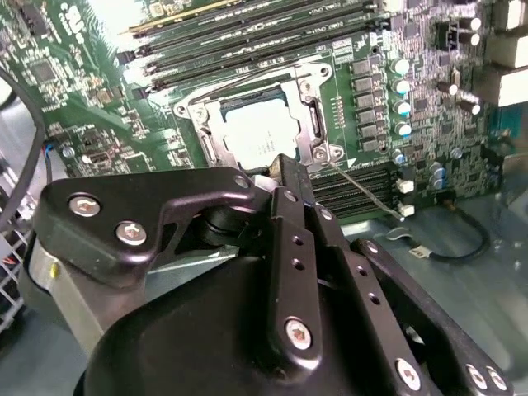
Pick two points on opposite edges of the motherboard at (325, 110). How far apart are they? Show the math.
True span ≈ 29.9 cm
Opposite edges: (43, 110), (495, 110)
Span in pixels = 495 − 43 = 452 px
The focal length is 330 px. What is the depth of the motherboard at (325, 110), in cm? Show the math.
Distance from the camera = focal length × true span / span in pixels = 330 × 29.9 / 452 = 21.8 cm
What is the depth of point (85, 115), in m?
0.217
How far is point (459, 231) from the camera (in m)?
0.225
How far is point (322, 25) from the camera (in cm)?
18.9
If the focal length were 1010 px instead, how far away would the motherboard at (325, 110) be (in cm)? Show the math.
Distance from the camera = focal length × true span / span in pixels = 1010 × 29.9 / 452 = 66.8 cm
